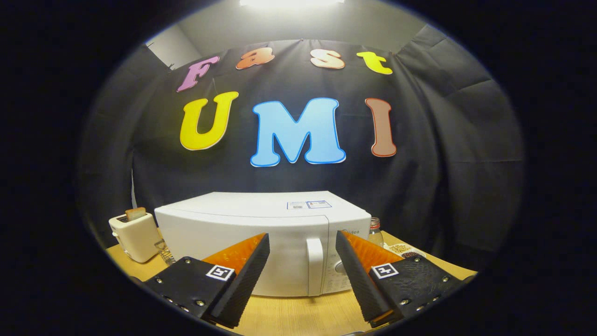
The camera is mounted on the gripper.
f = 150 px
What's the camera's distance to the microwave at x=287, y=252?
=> 19.4 centimeters.
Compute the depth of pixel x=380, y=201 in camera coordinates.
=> 57.7 centimeters.
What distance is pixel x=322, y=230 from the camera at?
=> 19.9 centimeters.
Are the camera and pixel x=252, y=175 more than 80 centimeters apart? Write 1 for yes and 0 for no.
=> 0
